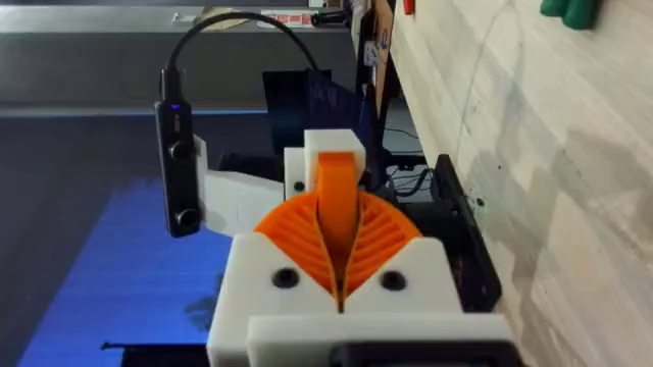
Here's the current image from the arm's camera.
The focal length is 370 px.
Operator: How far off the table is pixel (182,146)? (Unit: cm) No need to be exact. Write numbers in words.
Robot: Twenty-eight centimetres.
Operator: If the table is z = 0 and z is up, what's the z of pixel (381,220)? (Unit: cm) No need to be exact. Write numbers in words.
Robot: Fifteen centimetres.
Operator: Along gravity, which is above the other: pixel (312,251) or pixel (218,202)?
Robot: Pixel (218,202).
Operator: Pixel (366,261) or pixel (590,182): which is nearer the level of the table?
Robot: Pixel (590,182).
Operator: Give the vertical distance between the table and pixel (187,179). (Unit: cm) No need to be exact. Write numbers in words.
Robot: Twenty-eight centimetres.
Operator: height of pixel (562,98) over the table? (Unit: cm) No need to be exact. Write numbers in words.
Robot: Zero centimetres.
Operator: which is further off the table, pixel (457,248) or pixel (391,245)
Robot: Pixel (391,245).
